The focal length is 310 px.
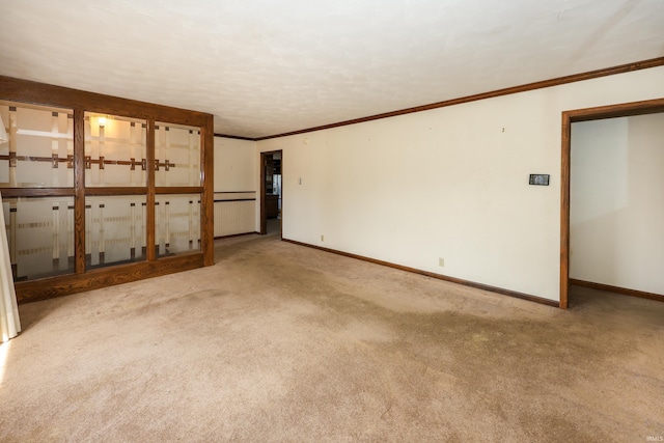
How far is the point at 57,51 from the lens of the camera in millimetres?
2691

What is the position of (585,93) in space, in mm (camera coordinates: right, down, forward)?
(2623, -1320, 3225)

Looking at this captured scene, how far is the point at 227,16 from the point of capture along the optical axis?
2148 mm

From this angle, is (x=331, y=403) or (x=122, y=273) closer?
(x=331, y=403)

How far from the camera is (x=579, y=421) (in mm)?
1788

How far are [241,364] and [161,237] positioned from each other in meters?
3.06

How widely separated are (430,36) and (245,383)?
287 centimetres

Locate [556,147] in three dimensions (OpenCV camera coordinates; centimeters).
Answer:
(245, -80, 339)

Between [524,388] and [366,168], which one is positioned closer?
[524,388]

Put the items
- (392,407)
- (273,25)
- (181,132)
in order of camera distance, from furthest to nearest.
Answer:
(181,132) → (273,25) → (392,407)

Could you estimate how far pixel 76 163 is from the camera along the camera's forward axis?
148 inches

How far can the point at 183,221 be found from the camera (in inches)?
190

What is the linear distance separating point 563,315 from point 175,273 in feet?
16.1

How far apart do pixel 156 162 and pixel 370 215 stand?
11.1 feet

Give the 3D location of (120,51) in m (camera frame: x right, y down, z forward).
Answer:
(-1.83, -1.47, 2.70)

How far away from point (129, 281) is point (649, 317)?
6077mm

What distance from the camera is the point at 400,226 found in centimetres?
488

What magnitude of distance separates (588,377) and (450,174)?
2.70 metres

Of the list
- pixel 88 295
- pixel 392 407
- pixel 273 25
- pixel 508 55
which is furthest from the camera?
pixel 88 295

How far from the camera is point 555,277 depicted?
3.47m

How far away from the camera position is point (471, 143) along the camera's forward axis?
13.3 ft

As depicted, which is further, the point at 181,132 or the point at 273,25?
the point at 181,132

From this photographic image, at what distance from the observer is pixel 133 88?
3.68 m
